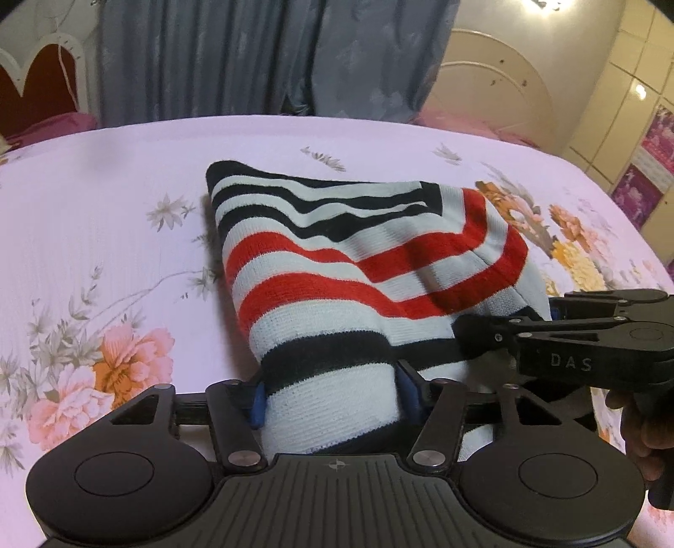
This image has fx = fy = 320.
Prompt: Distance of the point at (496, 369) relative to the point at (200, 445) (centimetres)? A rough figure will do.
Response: 16 centimetres

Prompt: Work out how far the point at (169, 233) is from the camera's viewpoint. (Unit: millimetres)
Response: 212 millimetres

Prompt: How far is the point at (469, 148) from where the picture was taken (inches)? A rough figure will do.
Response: 19 inches

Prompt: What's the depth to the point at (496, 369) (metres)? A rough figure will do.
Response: 0.17 metres

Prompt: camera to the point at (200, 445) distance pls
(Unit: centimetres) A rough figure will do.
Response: 12 centimetres

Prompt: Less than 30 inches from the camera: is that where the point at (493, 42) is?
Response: no

